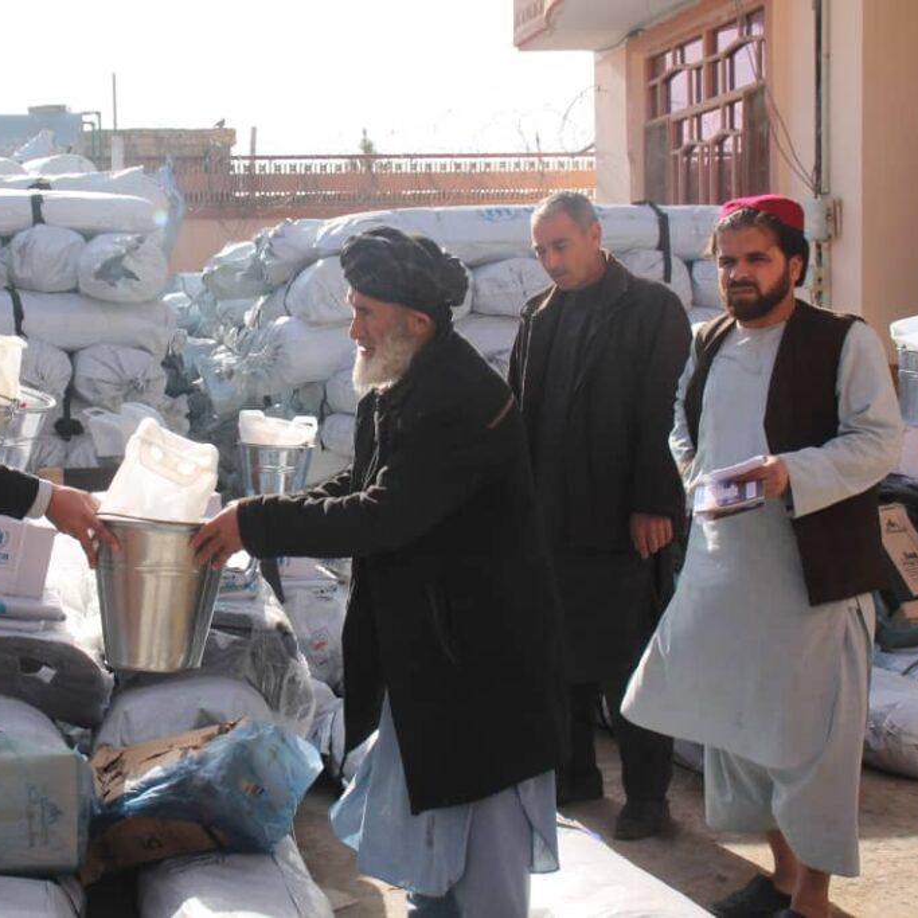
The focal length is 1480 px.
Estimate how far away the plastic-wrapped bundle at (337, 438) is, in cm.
697.3
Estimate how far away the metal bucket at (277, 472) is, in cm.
494.5
